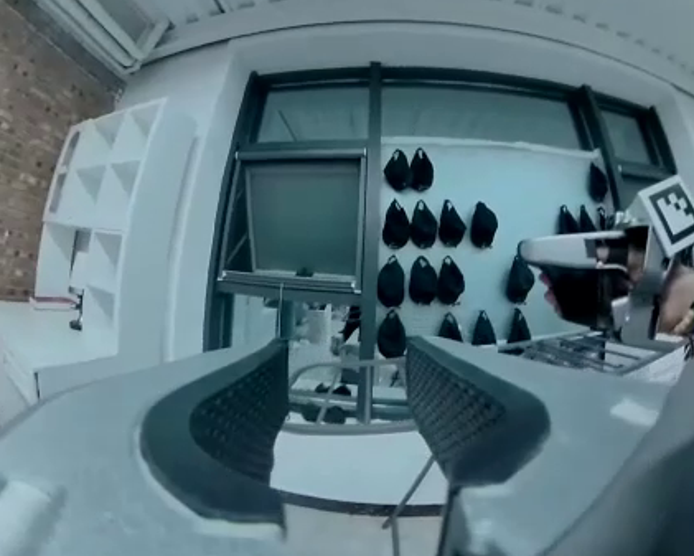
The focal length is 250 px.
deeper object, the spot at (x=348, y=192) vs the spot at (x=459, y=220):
The spot at (x=348, y=192)
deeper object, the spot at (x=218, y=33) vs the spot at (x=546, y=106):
The spot at (x=546, y=106)
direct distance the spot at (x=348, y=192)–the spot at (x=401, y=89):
0.88 metres
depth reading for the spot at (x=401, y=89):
1.41 metres
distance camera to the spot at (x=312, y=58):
1.25 metres
